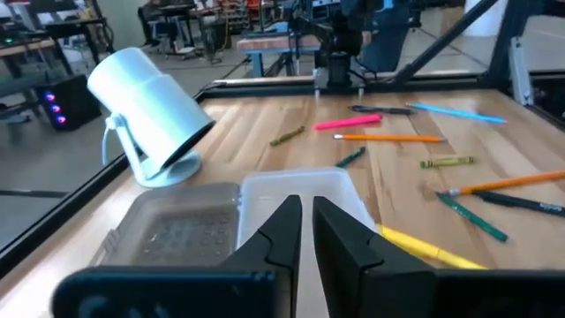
If a spotlight sweeping sideways lit the orange pencil located at column 485, row 188 first and then the white cylinder located at column 139, row 93, which way was it moving, left or right? Answer: Left.
If a vertical line swept across the image from left to right, which would it hit last: the orange pencil located at column 485, row 188 or the lid located at column 177, row 230? Answer: The orange pencil.
Which way should the gripper move sideways to back away from the lid located at column 177, row 230, right or left, from the camera's view? Answer: Right.
If you read the image row by row starting at the top edge, which of the white cylinder located at column 139, row 93 or the orange pencil located at column 485, row 188 comes up first? Answer: The white cylinder.
If you ran np.flipud on the photo, which side would the white cylinder located at column 139, row 93 appear on, left or right? Answer: Left.
